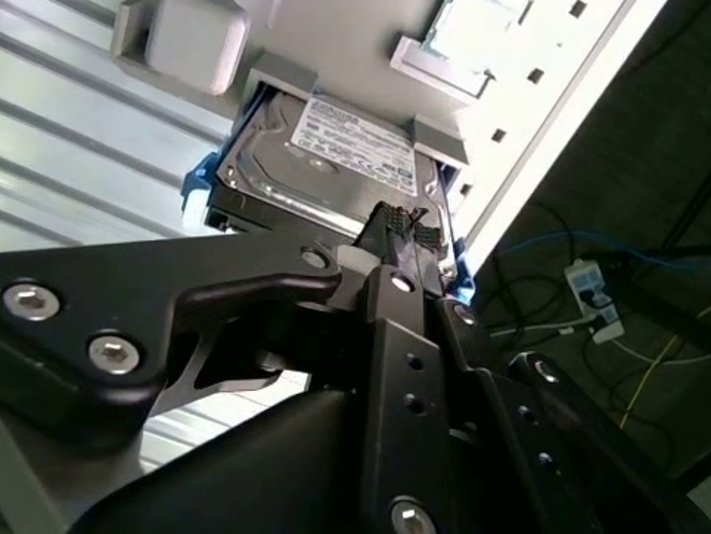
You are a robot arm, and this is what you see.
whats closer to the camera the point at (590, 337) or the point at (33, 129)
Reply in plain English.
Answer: The point at (33, 129).
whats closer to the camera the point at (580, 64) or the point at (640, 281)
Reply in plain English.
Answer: The point at (580, 64).
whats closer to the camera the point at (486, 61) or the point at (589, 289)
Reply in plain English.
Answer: The point at (486, 61).
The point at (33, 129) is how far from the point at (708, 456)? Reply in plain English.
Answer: 1.81 meters
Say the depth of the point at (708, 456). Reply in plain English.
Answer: Depth: 1.59 meters.
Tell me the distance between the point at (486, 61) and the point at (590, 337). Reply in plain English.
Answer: About 1.22 meters.
